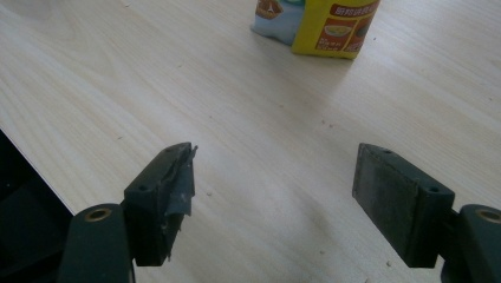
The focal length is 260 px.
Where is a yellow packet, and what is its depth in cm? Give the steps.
Location: (336, 20)
Edges: (301, 24), (368, 29)
Apparent size = √((368 - 301)² + (29 - 24)²) = 67 px
Real size ≈ 4.0 cm
Distance from the camera = focal length · real size / apparent size = 260 · 4.0 / 67 = 15.5 cm
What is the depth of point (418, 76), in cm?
17.0
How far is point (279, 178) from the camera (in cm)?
13.2
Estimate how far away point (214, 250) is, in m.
0.115
